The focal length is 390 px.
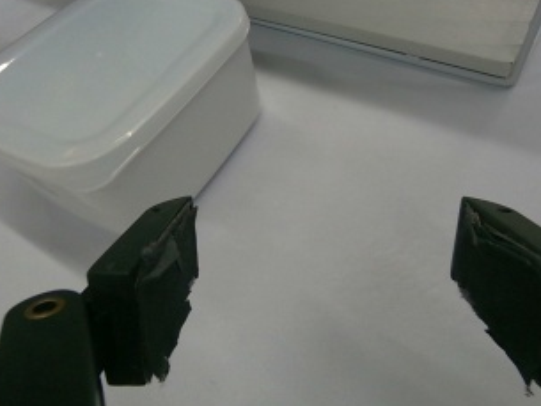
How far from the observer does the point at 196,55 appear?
0.169 m

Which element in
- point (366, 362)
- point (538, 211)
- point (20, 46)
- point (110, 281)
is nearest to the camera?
point (110, 281)

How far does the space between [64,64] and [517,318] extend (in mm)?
203

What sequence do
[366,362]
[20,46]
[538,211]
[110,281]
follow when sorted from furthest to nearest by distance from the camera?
1. [20,46]
2. [538,211]
3. [366,362]
4. [110,281]

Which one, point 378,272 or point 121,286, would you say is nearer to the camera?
point 121,286

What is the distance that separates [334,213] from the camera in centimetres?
18.8

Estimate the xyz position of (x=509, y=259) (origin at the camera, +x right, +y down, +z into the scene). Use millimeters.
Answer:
(47, 11, 73)

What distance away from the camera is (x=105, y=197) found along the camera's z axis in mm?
159

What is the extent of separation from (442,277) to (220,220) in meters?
0.108

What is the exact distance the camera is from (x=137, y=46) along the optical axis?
0.599ft

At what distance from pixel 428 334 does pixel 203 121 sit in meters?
0.137

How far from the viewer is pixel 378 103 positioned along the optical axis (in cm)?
22.4

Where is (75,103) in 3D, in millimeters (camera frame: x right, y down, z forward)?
(-82, -42, 166)

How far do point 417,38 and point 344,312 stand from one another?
17.0cm

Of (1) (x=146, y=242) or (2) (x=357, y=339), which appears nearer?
(1) (x=146, y=242)

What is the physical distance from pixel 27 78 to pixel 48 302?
155 millimetres

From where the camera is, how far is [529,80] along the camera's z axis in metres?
0.213

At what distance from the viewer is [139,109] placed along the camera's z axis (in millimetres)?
155

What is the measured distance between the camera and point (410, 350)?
14.8cm

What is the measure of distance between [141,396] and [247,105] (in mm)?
150

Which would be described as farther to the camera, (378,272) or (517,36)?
(517,36)

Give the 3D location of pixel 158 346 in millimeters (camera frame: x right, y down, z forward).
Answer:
(-21, 27, 75)

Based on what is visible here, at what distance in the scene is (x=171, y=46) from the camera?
177mm
